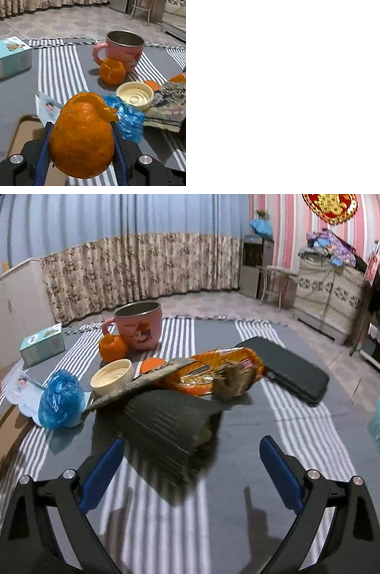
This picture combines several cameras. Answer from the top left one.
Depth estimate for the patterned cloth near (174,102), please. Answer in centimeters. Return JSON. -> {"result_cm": 23.6}
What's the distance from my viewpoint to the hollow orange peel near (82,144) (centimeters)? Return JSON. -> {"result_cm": 8.6}
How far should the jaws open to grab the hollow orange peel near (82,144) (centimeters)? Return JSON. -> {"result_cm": 3.6}
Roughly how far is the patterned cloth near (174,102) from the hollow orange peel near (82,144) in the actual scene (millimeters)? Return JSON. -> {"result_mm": 205}
